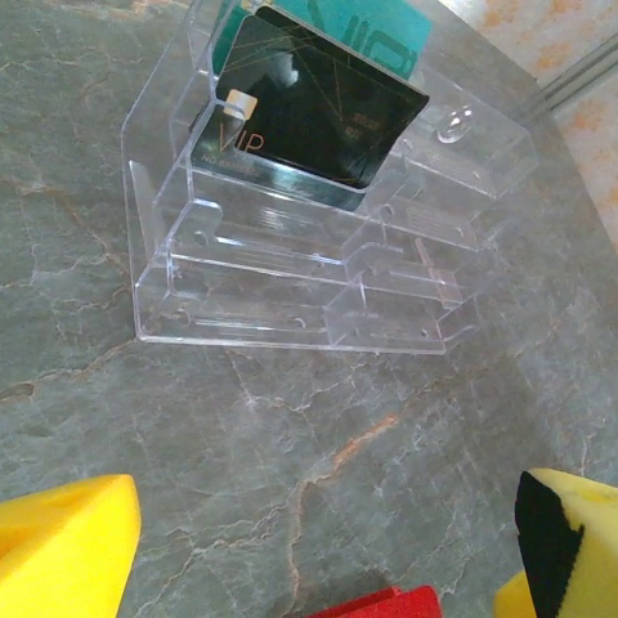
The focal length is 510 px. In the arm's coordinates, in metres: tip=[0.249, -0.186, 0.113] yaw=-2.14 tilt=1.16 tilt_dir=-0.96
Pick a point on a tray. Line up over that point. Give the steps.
Tray: pixel (300, 258)
Spot straight below the gripper: (116, 549)
Gap right in the picture ≈ 0.059 m
Gap up in the picture ≈ 0.139 m
Picture right, in the arm's axes = (cos(yaw), sin(yaw)) = (cos(-2.14), sin(-2.14)) = (-0.539, -0.842)
Picture up, in the arm's axes = (-sin(yaw), cos(yaw)) = (0.842, -0.539)
Move = gap right * picture right + gap up * picture up = 0.059 * (-0.539, -0.842) + 0.139 * (0.842, -0.539) = (0.085, -0.125) m
Target = tip + move = (0.249, -0.186) + (0.085, -0.125) = (0.334, -0.311) m
Distance to move = sqrt(0.085^2 + (-0.125)^2) = 0.151 m
Already lined up (within 0.02 m)? 0.151 >= 0.02, so no
